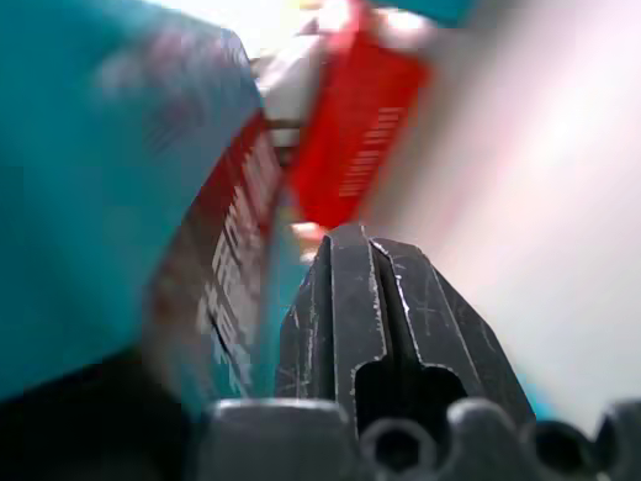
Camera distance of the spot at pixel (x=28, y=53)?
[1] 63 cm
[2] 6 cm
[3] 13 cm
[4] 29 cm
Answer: [2] 6 cm
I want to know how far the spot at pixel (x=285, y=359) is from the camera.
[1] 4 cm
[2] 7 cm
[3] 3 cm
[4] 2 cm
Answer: [2] 7 cm
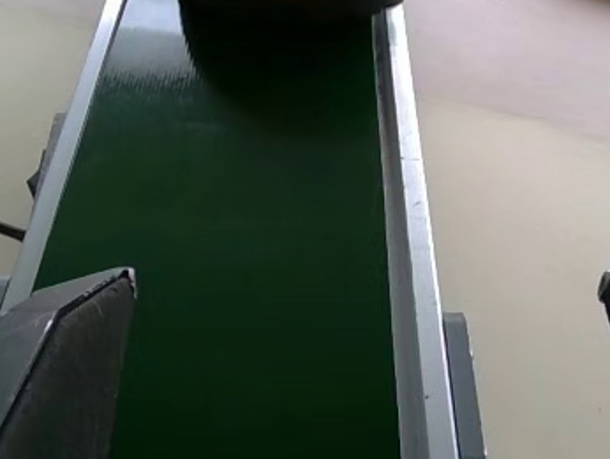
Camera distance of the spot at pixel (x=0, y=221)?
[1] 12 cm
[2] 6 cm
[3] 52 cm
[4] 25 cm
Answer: [4] 25 cm
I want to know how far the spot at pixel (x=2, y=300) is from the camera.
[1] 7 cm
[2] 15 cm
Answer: [2] 15 cm
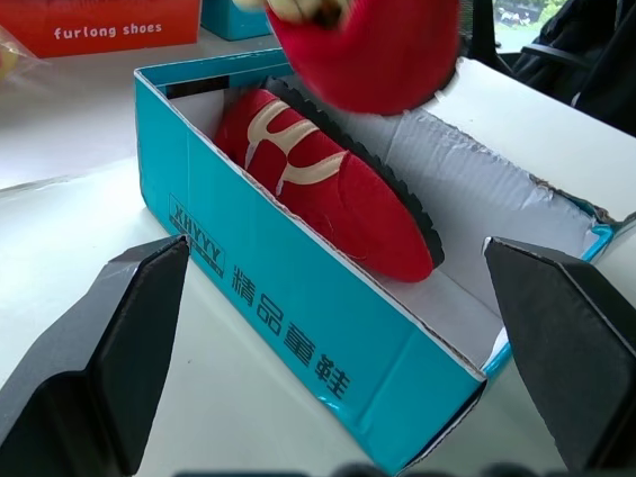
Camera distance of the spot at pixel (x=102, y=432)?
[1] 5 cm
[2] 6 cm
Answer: [2] 6 cm
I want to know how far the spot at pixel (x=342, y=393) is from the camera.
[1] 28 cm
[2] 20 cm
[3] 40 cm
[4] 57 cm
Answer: [2] 20 cm
